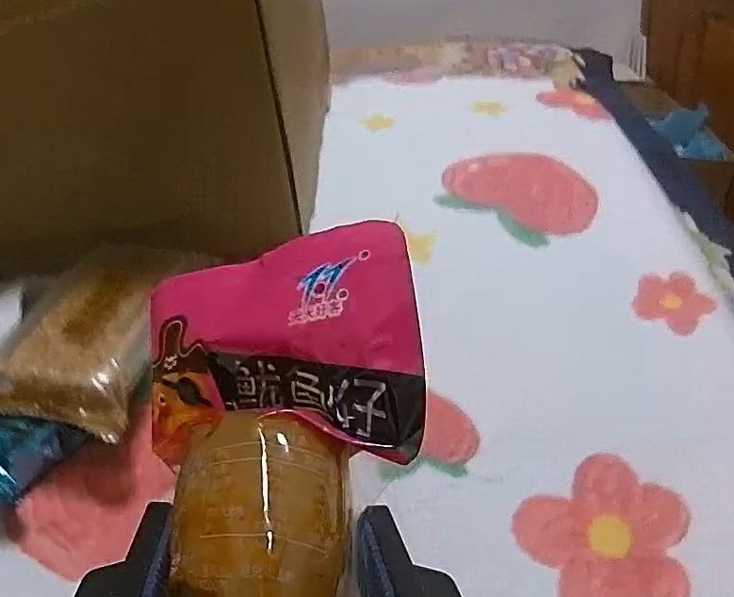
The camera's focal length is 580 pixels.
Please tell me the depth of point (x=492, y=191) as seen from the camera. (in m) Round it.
0.27 m
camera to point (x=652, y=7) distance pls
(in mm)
1723 mm
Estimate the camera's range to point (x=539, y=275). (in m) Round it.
0.23 m
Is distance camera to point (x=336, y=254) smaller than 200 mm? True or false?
True
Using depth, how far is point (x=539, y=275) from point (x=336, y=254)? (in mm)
133 mm
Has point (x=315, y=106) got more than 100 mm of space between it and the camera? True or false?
True
